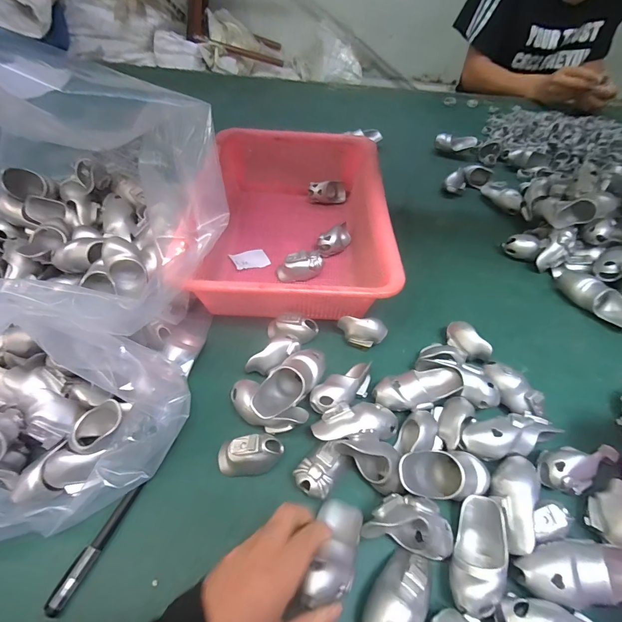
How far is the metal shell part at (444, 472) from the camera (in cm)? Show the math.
Edge pixels: (398, 473), (489, 476)
Real span ≈ 8.1 cm
Span in pixels = √((489 − 398)² + (476 − 473)²) = 91 px
Focal length ≈ 350 px
Depth = focal length × real span ÷ span in pixels = 350 × 8.1 ÷ 91 = 31.2 cm
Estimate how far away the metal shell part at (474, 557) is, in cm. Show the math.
Edge pixels: (485, 496), (473, 617)
Real span ≈ 9.6 cm
Span in pixels = √((485 − 473)² + (617 − 496)²) = 122 px
Depth = focal length × real span ÷ span in pixels = 350 × 9.6 ÷ 122 = 27.5 cm
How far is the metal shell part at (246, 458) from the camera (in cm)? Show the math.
Edge pixels: (217, 461), (284, 449)
Real span ≈ 6.2 cm
Span in pixels = √((284 − 217)² + (461 − 449)²) = 68 px
Depth = focal length × real span ÷ span in pixels = 350 × 6.2 ÷ 68 = 31.9 cm
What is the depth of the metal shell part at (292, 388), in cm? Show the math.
Edge pixels: (256, 414), (321, 353)
Real span ≈ 9.2 cm
Span in pixels = √((321 − 256)² + (414 − 353)²) = 89 px
Depth = focal length × real span ÷ span in pixels = 350 × 9.2 ÷ 89 = 36.2 cm
